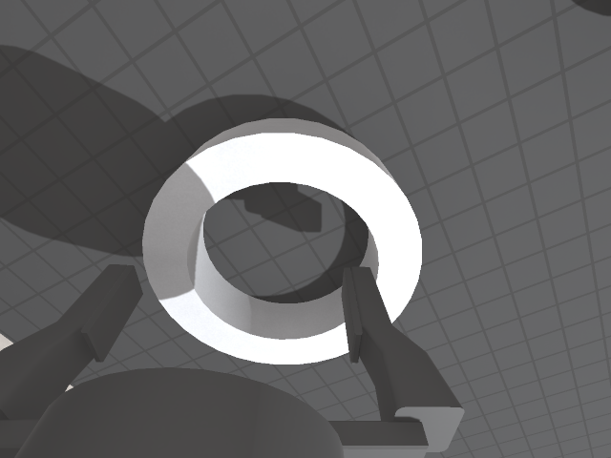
**How far does the camera sit from the spot at 235,14? A rough figure will do.**
112 mm.

**Please report the distance between the lens and the spot at 407,243. A rough figure will do.**
128 mm.

**Which is the closer of the two, the spot at 588,343 or the spot at 578,42?**
The spot at 578,42.

**Give me the range from the camera to the spot at 207,192. A rough figure will do.**
117 mm.

**Is the spot at 450,61 less than 210 mm from the camera? Yes or no?**
Yes.

